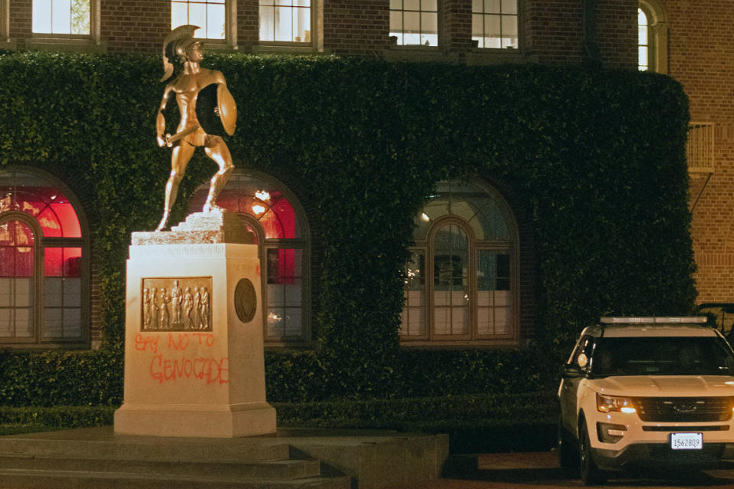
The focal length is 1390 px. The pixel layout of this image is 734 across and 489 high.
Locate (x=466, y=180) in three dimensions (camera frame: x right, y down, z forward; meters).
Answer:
(1.68, -1.08, 23.45)

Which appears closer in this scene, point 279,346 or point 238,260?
point 238,260

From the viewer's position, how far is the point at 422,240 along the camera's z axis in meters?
23.9

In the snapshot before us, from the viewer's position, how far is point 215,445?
1415cm

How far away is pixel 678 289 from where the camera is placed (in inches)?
922

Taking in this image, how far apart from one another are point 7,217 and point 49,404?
124 inches

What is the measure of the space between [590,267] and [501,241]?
1678 mm

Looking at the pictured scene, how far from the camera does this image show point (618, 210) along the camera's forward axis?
23386 mm

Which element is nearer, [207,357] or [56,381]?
[207,357]

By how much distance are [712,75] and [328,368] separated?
11709 mm

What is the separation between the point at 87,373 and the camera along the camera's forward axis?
21.7m

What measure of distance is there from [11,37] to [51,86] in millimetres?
1261

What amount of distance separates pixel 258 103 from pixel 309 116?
86cm

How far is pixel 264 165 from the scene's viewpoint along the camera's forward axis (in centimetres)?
2274

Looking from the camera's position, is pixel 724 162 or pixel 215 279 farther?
pixel 724 162

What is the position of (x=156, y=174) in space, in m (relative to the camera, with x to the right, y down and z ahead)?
(-3.32, -1.11, 22.02)

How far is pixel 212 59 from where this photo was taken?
22215mm

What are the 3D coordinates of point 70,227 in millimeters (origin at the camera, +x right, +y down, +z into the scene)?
(-4800, -279, 22566)

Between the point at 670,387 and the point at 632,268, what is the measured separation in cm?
960

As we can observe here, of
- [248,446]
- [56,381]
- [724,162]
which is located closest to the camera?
[248,446]

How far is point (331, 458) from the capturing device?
556 inches

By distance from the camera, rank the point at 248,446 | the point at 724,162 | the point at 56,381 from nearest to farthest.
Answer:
the point at 248,446 → the point at 56,381 → the point at 724,162

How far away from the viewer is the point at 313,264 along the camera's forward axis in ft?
75.5
